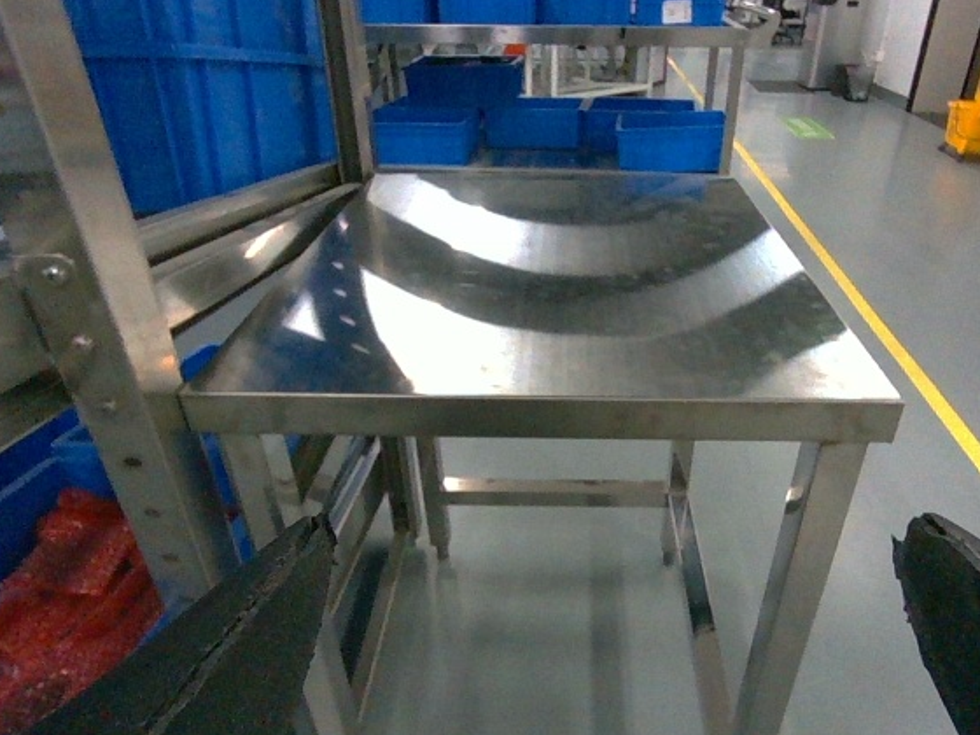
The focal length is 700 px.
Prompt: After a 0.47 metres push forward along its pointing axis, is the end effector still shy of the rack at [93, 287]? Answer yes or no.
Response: No

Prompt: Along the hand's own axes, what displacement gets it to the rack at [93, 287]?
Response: Left 11.4 inches, down 3.7 inches, forward 12.5 inches

